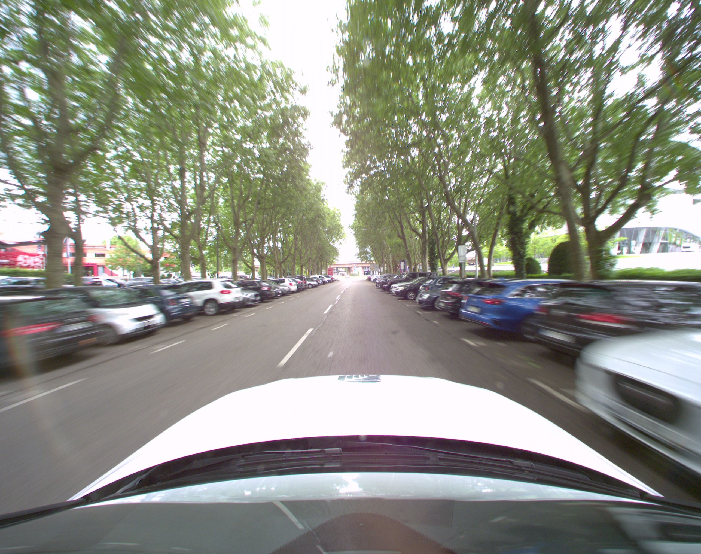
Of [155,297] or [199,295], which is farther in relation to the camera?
[199,295]

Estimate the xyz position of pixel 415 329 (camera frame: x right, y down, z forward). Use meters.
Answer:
(1.84, 1.48, 7.44)

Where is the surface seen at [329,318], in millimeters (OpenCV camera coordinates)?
(-732, 1475, 9580)

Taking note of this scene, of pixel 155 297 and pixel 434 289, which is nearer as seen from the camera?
pixel 155 297

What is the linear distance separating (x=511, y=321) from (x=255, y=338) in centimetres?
620

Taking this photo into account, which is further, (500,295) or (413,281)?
(413,281)

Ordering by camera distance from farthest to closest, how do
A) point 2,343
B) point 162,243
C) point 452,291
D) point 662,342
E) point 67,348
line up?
point 162,243, point 452,291, point 67,348, point 2,343, point 662,342

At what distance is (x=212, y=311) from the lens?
11.9 meters

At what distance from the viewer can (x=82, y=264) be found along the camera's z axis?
5693cm

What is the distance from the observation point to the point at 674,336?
8.04 feet

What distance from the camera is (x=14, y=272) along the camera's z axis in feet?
97.5

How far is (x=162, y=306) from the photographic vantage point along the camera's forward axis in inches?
365

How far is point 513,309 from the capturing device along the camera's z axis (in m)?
6.01

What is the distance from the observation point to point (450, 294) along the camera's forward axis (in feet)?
29.6

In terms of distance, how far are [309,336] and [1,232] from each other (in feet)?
279

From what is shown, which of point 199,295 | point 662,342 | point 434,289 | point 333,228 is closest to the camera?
point 662,342

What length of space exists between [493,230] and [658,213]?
47.8 ft

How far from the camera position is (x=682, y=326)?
3041 mm

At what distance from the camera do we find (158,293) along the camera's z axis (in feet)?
31.0

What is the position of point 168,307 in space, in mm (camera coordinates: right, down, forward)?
(-6320, 1038, 9327)

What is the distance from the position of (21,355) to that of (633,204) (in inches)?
977

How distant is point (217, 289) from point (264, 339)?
6561mm

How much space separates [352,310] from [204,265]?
83.8 ft
